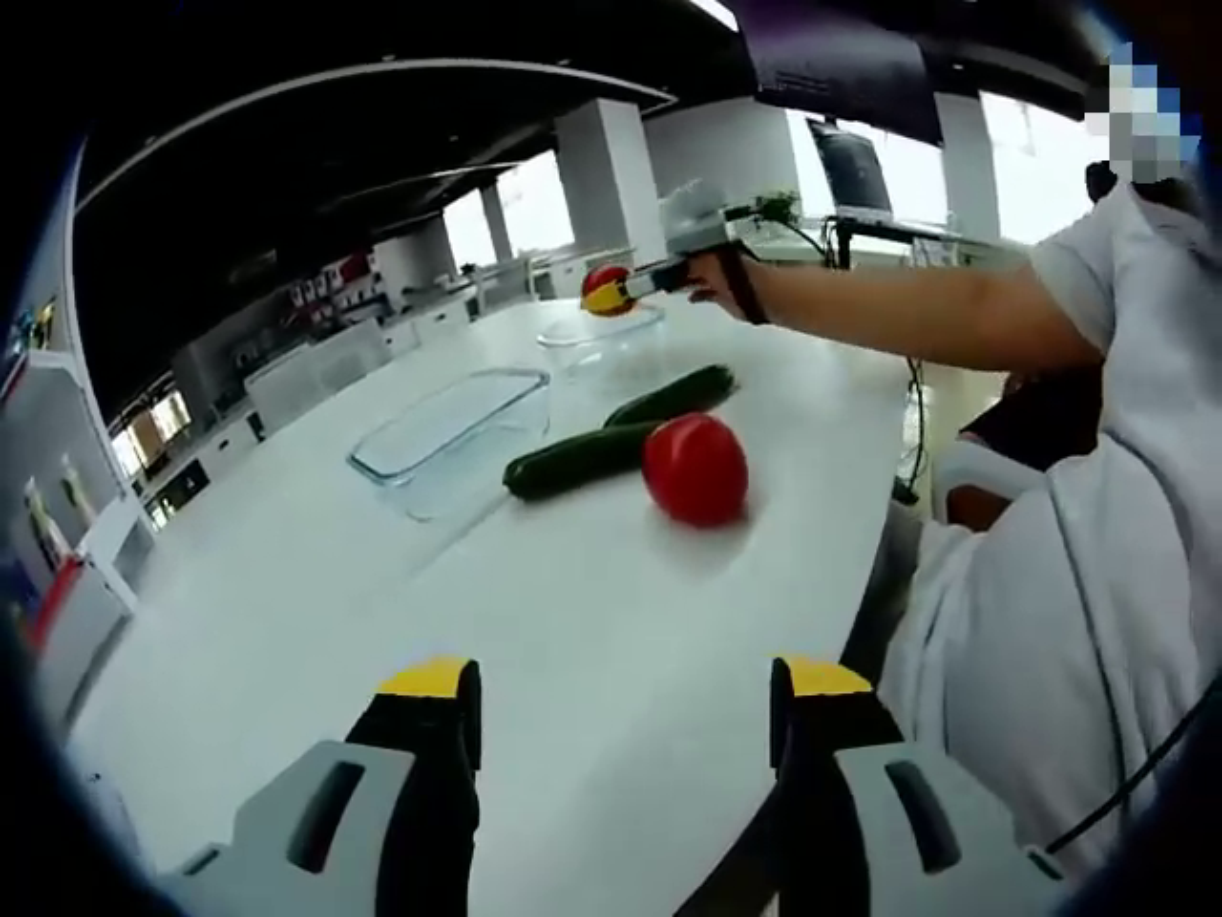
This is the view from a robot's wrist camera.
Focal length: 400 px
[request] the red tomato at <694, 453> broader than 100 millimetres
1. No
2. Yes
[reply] 1.
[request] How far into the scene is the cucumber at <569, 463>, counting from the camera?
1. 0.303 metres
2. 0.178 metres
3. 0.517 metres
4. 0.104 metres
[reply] 1.
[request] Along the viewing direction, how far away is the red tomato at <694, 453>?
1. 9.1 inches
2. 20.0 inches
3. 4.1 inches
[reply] 1.
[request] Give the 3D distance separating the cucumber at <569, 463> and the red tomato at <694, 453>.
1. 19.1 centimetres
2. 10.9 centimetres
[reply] 2.
